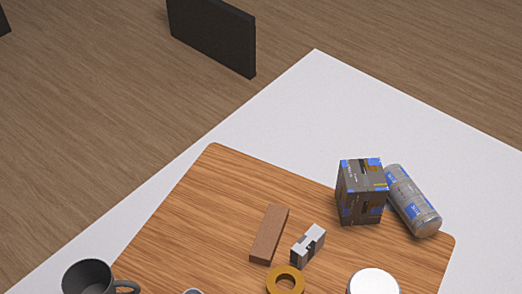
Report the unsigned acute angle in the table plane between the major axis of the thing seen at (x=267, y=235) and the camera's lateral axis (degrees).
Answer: 72 degrees.
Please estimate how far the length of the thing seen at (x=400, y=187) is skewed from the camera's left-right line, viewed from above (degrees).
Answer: 67 degrees.
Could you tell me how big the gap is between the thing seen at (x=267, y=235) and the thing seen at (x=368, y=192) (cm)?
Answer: 8.7 cm.
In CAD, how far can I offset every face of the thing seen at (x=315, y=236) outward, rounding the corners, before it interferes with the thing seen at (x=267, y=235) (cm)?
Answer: 2.8 cm.
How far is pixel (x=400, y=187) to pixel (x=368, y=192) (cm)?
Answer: 9.0 cm.
